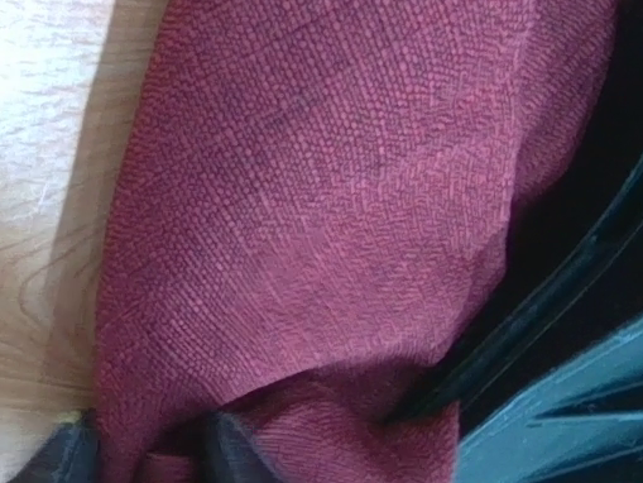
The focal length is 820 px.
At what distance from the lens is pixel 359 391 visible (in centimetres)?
17.3

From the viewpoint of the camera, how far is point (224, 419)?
132 mm

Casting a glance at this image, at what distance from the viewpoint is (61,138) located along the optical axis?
120 mm

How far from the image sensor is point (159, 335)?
0.434 feet

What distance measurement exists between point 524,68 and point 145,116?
0.277ft

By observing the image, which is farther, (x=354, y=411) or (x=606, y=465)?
(x=606, y=465)

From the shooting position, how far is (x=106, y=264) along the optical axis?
0.431 feet

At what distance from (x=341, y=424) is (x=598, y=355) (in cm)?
5.4

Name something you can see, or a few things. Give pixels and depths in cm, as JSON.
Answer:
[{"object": "napkin", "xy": [339, 110], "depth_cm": 13.4}]

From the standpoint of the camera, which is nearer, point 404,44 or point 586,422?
point 404,44

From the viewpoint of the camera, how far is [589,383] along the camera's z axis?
185mm

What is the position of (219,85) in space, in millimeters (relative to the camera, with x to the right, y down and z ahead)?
(-16, -23, 125)

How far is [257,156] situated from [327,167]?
13 millimetres

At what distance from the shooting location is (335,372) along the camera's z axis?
16.4 cm

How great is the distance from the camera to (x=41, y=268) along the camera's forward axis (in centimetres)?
12.7

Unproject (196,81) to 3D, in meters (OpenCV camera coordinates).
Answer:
(-0.019, -0.024, 0.124)

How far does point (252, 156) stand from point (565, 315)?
8.6cm
